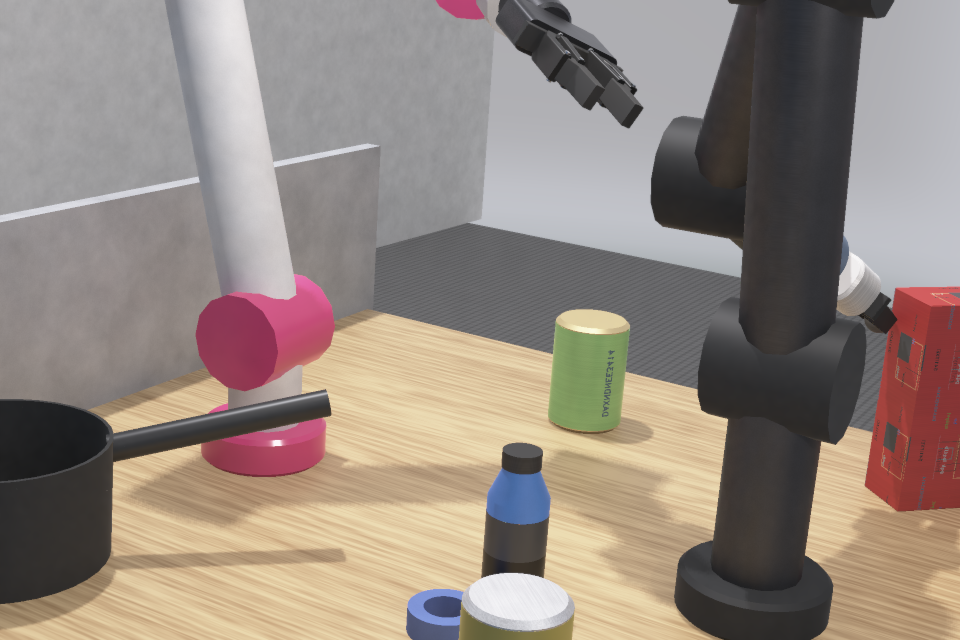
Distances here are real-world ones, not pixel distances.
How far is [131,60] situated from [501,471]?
3749 millimetres

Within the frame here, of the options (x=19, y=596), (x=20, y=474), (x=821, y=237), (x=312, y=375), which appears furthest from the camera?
(x=312, y=375)

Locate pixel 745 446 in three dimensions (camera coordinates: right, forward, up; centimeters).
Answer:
(19.1, 103.4, -9.1)

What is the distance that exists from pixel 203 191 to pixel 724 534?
0.537 m

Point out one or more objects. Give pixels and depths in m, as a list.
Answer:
- can (588,371): 1.410 m
- bottle (517,514): 1.048 m

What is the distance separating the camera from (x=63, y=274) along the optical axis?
1.341 metres

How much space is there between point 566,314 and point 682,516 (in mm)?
271

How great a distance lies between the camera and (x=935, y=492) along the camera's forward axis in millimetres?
1303

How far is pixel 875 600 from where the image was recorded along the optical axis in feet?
3.702

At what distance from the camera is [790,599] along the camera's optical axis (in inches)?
41.11

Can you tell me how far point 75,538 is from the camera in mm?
1053

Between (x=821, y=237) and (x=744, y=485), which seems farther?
(x=744, y=485)

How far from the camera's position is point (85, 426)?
1145 millimetres

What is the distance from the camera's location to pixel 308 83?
17.282 feet

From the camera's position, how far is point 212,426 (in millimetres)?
1111

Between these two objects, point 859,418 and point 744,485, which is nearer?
point 744,485

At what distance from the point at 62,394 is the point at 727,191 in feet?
2.213

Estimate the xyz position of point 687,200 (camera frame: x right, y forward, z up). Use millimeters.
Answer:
(158, 1097, 91)
